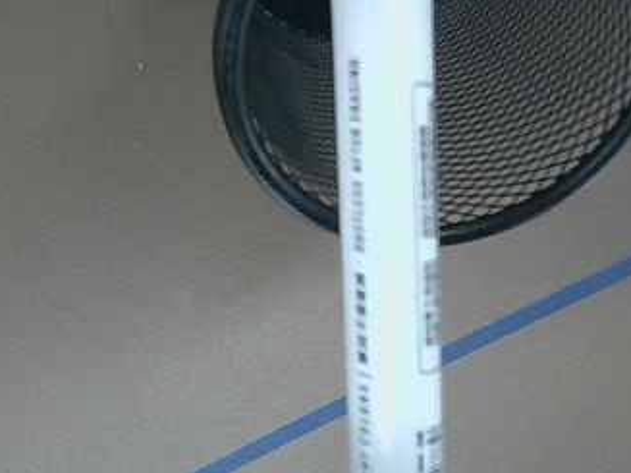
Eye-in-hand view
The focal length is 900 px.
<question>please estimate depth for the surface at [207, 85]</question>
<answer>11.1 in from the camera.</answer>
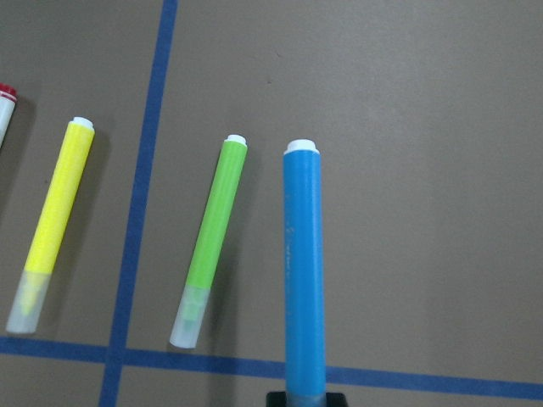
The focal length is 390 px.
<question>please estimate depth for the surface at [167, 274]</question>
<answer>10.1 in from the camera.</answer>
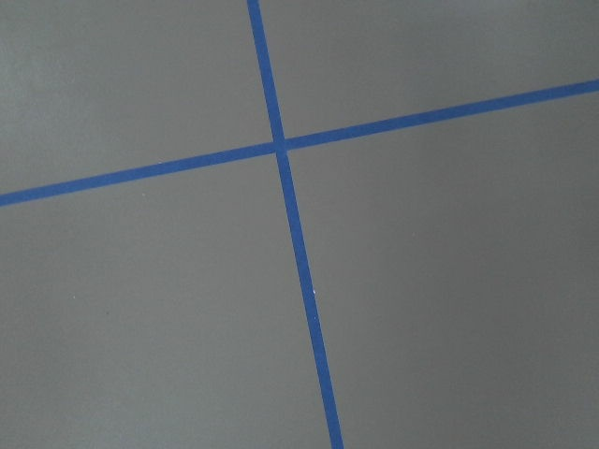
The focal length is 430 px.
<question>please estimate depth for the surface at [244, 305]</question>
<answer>14.9 in from the camera.</answer>
